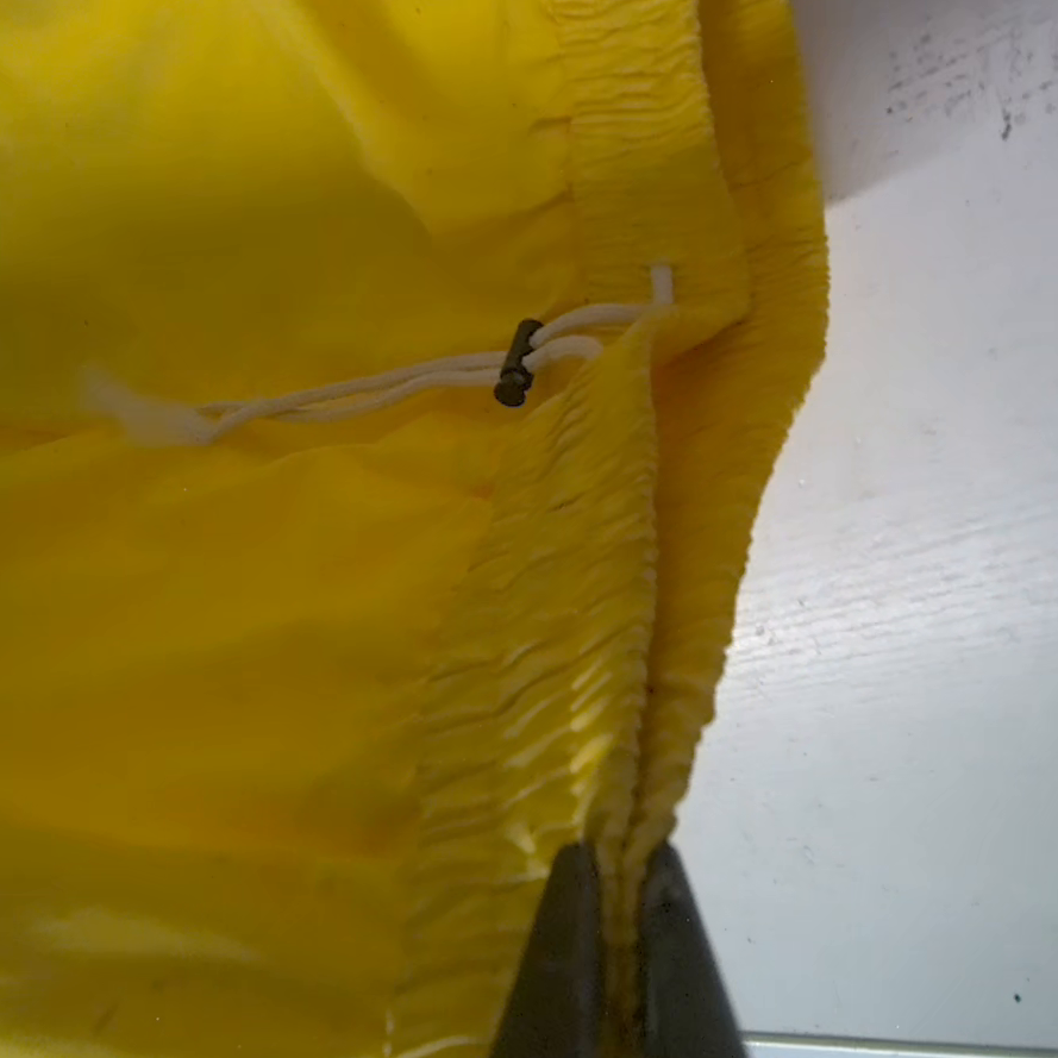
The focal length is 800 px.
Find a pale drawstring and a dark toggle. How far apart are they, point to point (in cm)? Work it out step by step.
Pale drawstring: at (346, 389), depth ≈ 27.4 cm
Dark toggle: at (517, 363), depth ≈ 22.6 cm
Offset in the image plane ≈ 6.4 cm
Depth offset = 27.4 - 22.6 = 4.8 cm
Straight-line distance = √(offset in the image plane² + depth offset²) = √(6.4² + 4.8²) = 8.0 cm
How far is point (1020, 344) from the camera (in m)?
0.21
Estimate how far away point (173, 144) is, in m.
0.31
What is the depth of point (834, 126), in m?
0.22
